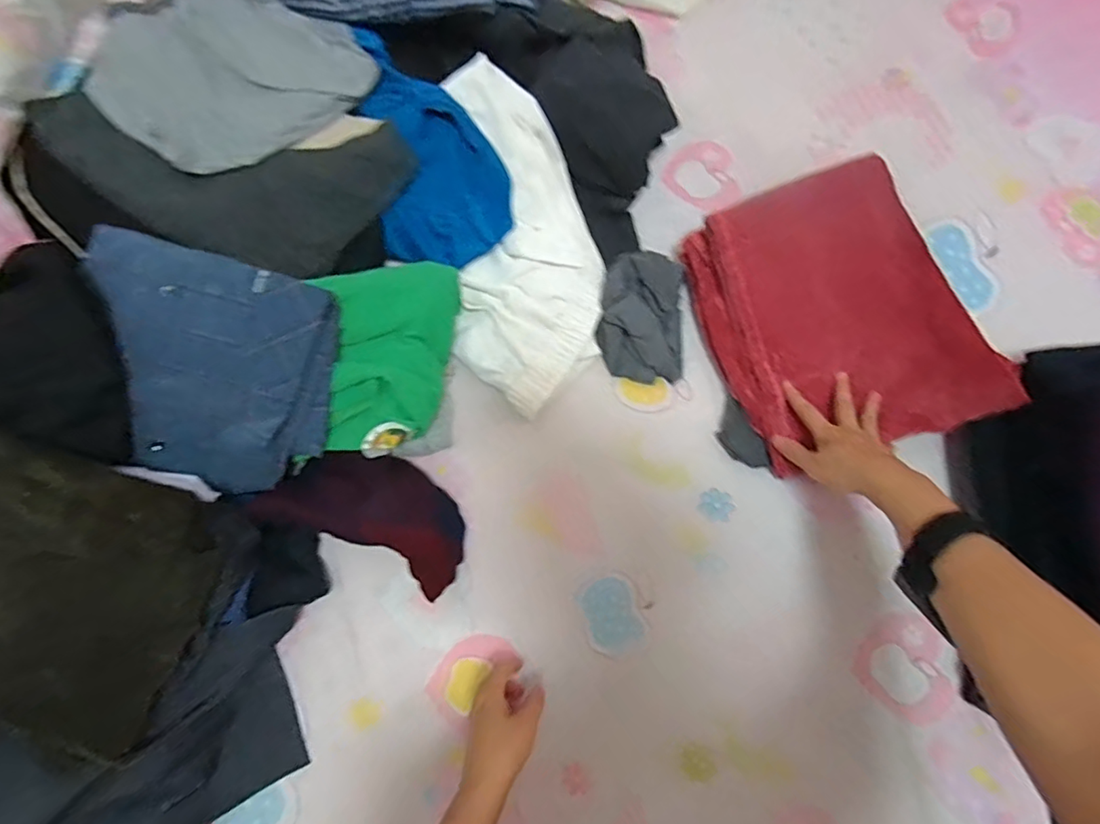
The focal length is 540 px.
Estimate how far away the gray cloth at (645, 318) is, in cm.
64.1
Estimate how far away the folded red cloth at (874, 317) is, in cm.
59.0
